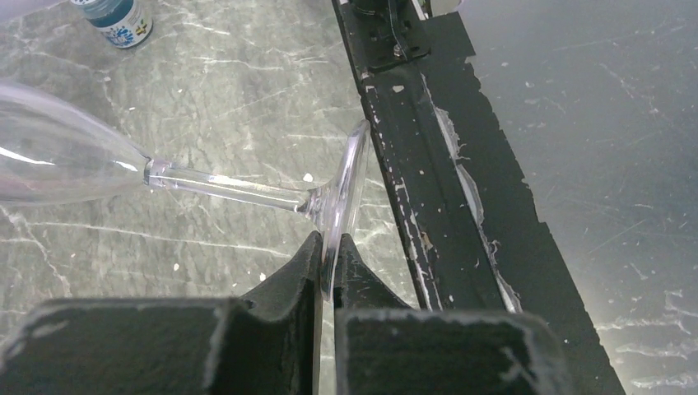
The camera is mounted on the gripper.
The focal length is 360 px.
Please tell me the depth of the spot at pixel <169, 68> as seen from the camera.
0.454 m.
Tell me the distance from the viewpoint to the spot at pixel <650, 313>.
0.262 m.
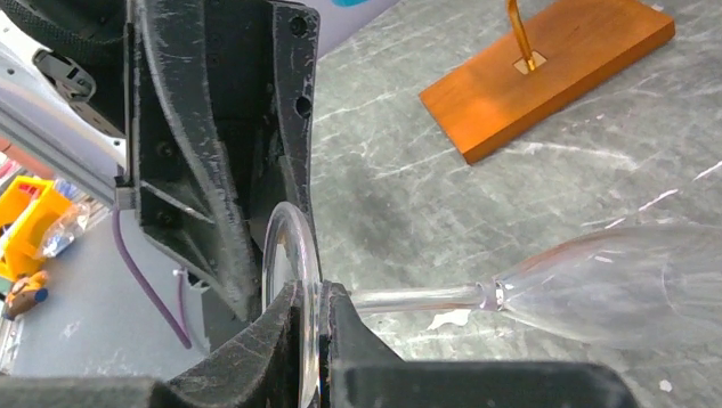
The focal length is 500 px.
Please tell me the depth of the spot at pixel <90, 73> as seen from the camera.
0.269 m.
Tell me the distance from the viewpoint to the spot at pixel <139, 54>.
0.185 m.
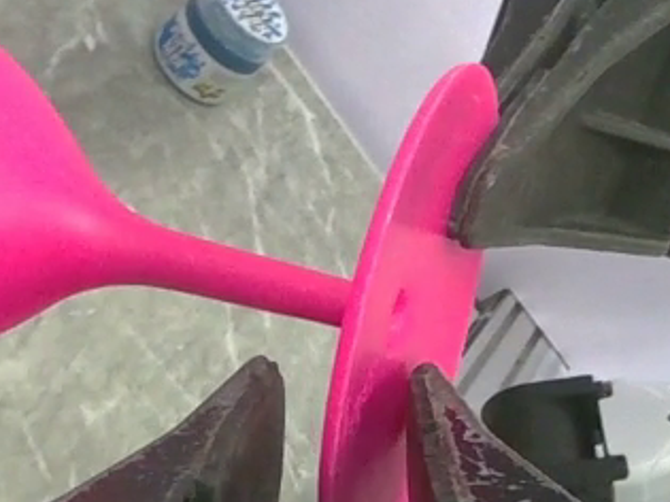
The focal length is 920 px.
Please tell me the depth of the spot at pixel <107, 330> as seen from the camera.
0.485 m.
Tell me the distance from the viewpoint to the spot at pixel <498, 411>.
0.507 m.
